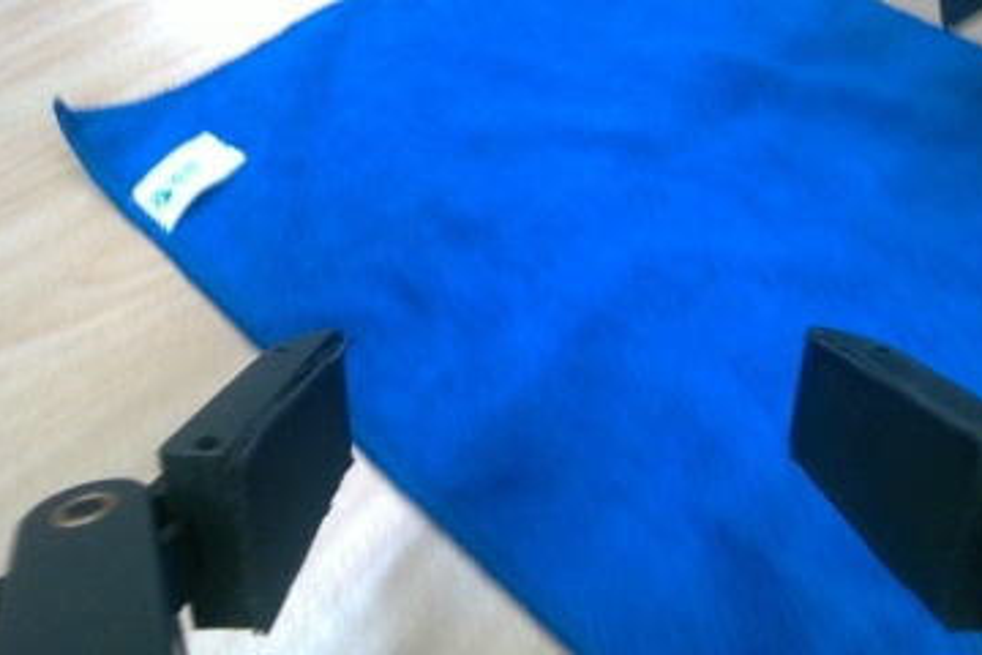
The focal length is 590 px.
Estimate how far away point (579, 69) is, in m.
0.233
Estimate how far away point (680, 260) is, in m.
0.189
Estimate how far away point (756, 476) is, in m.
0.156
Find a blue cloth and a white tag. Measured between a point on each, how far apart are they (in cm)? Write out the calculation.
Blue cloth: at (574, 192), depth ≈ 20.1 cm
White tag: at (203, 159), depth ≈ 20.2 cm
Offset in the image plane ≈ 12.7 cm
Depth offset = 20.2 - 20.1 = 0.1 cm
Total distance = √(offset in the image plane² + depth offset²) = √(12.7² + 0.1²) = 12.7 cm
